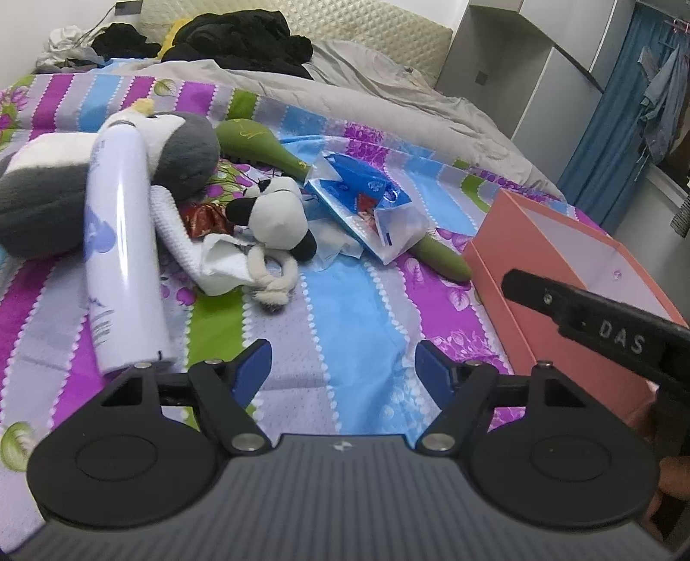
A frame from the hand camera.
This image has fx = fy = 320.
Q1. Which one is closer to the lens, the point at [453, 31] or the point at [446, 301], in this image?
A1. The point at [446, 301], I think.

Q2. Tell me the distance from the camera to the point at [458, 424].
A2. About 6 cm.

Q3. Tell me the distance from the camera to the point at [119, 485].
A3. Looks like 4 cm.

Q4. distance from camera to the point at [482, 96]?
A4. Looks like 192 cm.

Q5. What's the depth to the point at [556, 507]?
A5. The depth is 3 cm.

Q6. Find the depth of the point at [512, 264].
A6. That's 33 cm.

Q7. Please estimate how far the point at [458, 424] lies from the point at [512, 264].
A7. They're about 32 cm apart.

